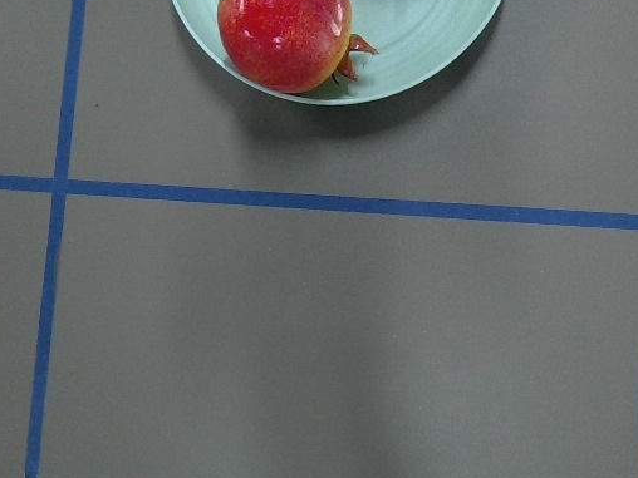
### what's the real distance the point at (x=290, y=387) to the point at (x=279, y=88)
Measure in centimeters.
~19.3cm

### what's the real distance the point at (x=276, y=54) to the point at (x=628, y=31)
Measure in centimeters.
~23.4cm

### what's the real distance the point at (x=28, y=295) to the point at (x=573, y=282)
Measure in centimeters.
~36.9cm

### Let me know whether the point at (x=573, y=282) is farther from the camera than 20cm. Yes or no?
Yes

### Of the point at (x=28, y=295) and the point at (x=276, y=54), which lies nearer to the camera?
The point at (x=276, y=54)

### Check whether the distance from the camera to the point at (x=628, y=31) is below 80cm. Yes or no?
Yes

